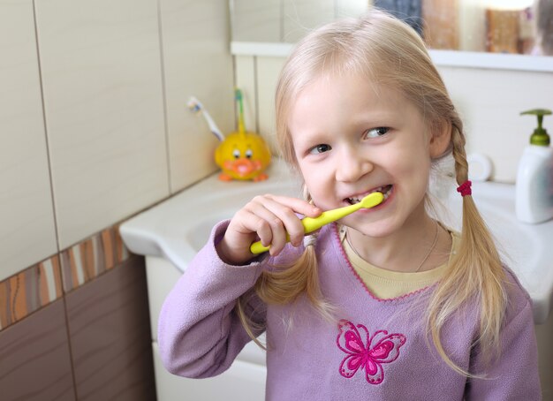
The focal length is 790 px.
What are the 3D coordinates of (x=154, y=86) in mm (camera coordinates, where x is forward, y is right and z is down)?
(1361, -212, -198)

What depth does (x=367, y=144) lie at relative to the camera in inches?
31.4

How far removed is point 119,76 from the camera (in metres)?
1.27

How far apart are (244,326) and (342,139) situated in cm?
27

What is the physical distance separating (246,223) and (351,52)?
0.21m

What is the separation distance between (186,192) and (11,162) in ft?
1.48

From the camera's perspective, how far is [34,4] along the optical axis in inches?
42.8

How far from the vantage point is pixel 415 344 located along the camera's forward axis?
2.84 feet

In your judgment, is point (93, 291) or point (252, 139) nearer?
point (93, 291)

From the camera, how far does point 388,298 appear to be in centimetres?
88

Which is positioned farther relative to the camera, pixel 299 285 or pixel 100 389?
pixel 100 389

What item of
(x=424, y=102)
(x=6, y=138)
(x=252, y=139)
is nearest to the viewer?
(x=424, y=102)

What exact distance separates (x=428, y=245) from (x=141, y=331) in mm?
698

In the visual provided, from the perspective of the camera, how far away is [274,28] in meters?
1.52

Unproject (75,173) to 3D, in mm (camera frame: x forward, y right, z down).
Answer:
(1207, -309, -41)

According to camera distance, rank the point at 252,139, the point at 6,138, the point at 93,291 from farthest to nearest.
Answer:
the point at 252,139, the point at 93,291, the point at 6,138

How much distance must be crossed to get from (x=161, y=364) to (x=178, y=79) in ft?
1.67

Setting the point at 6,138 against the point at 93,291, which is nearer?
the point at 6,138

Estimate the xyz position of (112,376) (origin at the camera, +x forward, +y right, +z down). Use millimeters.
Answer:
(1374, -286, 308)

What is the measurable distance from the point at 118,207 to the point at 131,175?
59 millimetres

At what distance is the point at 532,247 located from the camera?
1.20m

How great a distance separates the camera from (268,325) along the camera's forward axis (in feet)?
3.10

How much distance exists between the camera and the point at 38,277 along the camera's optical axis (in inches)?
45.9
